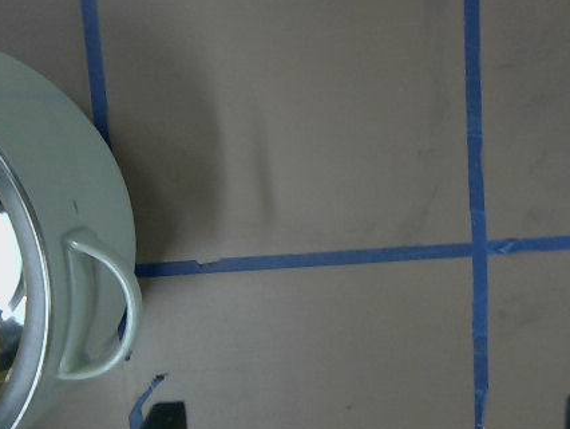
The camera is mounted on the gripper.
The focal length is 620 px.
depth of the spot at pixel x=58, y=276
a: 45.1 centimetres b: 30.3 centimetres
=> b
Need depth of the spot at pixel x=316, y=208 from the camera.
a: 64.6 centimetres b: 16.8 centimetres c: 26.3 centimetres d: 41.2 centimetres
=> d
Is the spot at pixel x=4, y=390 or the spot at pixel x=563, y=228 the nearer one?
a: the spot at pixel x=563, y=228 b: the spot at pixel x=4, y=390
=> b
